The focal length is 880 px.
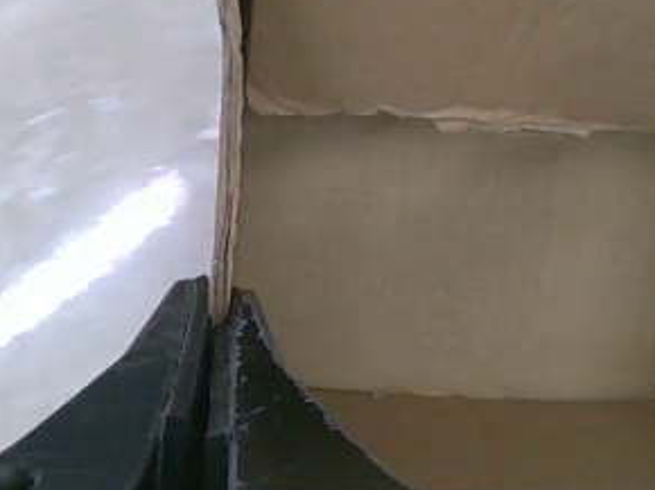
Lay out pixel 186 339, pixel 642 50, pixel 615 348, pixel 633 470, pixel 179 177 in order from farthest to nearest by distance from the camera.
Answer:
1. pixel 179 177
2. pixel 615 348
3. pixel 633 470
4. pixel 642 50
5. pixel 186 339

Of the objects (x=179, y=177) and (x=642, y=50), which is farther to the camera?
(x=179, y=177)

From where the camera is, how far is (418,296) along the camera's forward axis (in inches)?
7.41

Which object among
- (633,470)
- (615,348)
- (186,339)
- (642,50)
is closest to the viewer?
(186,339)

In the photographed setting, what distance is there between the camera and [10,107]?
23.6 cm

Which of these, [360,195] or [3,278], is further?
[3,278]

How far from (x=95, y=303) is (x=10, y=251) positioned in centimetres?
2.8

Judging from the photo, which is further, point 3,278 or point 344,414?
point 3,278

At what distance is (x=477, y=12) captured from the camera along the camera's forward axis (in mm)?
131

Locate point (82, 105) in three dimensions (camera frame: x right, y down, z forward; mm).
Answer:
(-67, -38, 235)

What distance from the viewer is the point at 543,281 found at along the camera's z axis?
19.1cm

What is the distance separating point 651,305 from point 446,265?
0.045m

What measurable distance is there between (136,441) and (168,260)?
6.19 inches

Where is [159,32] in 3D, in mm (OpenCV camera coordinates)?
(-46, -57, 232)

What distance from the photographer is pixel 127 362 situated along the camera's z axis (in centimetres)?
10.6

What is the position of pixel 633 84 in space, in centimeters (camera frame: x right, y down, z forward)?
(4.9, -2.6, 14.3)

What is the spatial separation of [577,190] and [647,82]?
0.048 metres

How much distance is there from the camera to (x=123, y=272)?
9.43 inches

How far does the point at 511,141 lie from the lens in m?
0.184

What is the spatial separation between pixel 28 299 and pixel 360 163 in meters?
0.113

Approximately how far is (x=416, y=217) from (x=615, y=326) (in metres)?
0.049

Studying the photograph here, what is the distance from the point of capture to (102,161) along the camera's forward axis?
23.6 centimetres

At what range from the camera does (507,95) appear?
0.143m
